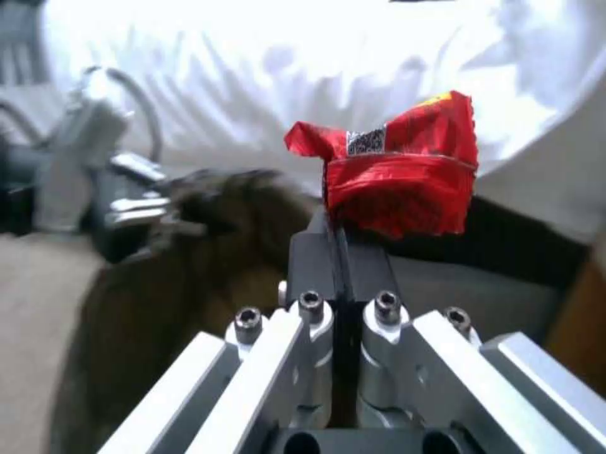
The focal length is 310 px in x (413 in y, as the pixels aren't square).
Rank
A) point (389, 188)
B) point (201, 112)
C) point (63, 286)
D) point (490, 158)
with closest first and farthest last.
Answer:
point (389, 188), point (490, 158), point (201, 112), point (63, 286)

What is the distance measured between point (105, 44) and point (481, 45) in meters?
0.74

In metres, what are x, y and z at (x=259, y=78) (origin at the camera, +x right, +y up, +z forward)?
(-0.080, 0.191, 0.543)

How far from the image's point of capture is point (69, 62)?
73.7 centimetres

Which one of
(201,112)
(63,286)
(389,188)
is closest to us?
(389,188)

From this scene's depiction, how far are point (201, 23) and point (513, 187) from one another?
1.952 feet

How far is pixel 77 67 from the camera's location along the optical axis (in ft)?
2.40

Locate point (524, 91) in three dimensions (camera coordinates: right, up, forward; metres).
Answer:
(0.285, 0.128, 0.400)

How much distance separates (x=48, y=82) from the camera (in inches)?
31.22

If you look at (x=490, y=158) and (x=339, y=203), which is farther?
(x=490, y=158)

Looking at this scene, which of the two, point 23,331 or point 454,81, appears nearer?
point 454,81

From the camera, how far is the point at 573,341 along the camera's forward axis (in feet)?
2.06

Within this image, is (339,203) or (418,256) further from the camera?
(418,256)

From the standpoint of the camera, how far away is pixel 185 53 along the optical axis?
59.9cm

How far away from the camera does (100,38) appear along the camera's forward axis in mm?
678

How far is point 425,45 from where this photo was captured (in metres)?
0.45

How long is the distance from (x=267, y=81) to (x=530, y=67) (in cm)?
38.4

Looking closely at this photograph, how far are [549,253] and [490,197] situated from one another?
176 mm

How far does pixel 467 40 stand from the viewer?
430mm

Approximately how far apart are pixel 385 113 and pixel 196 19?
376 millimetres

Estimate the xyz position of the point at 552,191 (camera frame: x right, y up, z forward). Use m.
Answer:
(0.409, 0.039, 0.509)

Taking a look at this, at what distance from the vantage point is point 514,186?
0.52m

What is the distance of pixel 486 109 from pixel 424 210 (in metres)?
0.37
